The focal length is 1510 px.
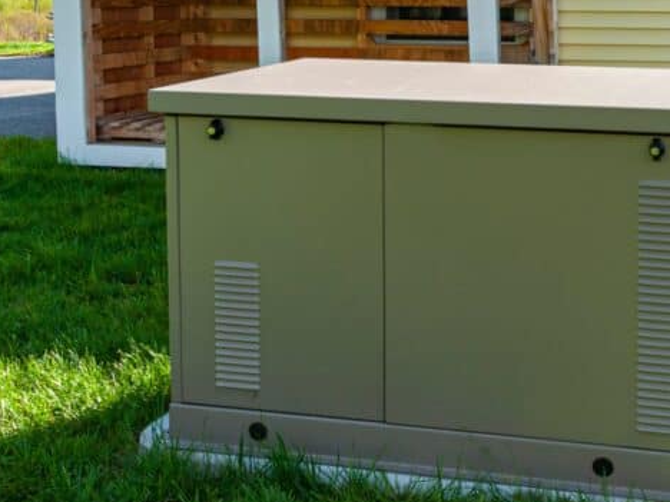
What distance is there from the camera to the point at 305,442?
12.3ft

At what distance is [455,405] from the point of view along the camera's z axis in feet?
11.8

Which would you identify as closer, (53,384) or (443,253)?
(443,253)

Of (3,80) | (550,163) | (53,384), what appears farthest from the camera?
(3,80)

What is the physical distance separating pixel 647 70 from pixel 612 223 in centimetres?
105

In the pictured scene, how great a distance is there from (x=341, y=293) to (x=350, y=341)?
0.39ft

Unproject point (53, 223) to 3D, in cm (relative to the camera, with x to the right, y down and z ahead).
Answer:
(-137, -13, 738)

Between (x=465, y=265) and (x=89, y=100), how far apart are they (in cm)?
649

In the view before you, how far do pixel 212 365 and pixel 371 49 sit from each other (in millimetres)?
6840

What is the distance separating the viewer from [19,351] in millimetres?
5061

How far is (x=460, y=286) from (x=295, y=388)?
0.50m

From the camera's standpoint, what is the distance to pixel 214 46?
37.8ft

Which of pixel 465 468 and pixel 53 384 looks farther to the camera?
pixel 53 384

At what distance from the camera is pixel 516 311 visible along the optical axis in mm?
3490

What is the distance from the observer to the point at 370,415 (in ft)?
12.0

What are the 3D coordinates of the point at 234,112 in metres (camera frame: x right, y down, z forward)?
(-0.24, -0.33, 3.61)

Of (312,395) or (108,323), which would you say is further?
(108,323)

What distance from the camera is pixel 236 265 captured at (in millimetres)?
3695

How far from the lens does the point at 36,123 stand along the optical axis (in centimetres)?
1281

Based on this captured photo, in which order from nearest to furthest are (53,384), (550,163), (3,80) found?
(550,163) → (53,384) → (3,80)

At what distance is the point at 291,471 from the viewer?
3.67 metres

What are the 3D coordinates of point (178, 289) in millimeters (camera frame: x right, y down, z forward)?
(-390, 96, 3768)

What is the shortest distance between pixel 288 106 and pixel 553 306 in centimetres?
78
